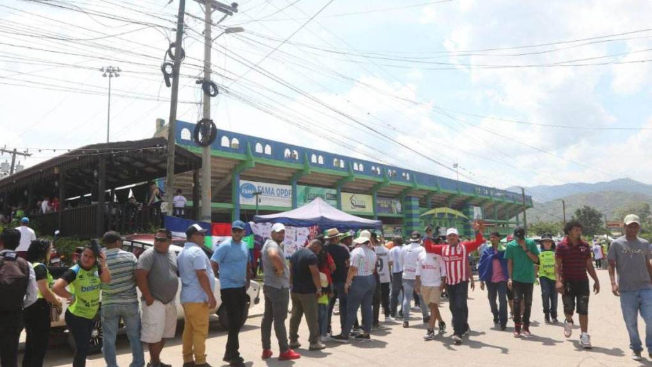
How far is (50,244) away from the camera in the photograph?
5332mm

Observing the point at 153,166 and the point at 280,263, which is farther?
the point at 153,166

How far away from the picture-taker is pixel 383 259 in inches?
376

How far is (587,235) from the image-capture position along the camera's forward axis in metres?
73.9

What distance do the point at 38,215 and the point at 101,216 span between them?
18.1ft

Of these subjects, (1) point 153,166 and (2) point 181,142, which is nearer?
(1) point 153,166

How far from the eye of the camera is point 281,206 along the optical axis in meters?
27.3

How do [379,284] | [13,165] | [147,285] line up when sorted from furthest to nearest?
[13,165]
[379,284]
[147,285]

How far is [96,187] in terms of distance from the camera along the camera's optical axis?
18203mm

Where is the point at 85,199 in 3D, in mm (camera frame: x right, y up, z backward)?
(-10066, -684, -20188)

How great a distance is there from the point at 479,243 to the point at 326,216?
7699 mm

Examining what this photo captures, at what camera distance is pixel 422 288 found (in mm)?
7844

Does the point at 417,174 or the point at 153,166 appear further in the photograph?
the point at 417,174

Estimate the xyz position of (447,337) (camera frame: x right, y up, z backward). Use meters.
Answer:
(1.95, -2.47, -7.71)

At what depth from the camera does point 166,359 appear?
22.0ft

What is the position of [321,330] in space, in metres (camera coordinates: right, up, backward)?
(-0.07, -2.31, -7.59)

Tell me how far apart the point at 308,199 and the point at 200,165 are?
45.3 feet

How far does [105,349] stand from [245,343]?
2.78 m

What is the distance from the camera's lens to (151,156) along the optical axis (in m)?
14.7

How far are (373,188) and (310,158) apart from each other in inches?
310

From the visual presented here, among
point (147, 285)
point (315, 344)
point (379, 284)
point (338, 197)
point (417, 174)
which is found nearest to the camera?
point (147, 285)

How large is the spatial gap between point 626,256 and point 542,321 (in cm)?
342

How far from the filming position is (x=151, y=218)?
1562cm
